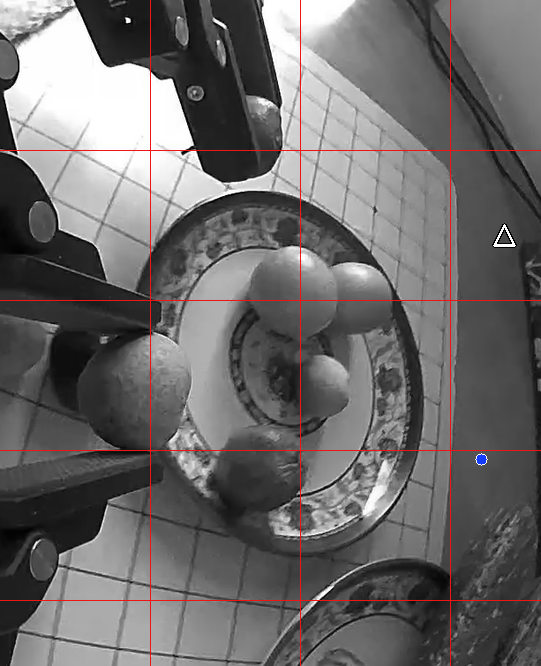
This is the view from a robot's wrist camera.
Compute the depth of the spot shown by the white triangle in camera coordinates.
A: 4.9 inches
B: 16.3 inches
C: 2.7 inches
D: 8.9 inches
B
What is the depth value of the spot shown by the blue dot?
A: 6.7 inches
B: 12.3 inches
B
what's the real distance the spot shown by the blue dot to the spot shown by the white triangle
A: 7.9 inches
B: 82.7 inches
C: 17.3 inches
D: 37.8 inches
A
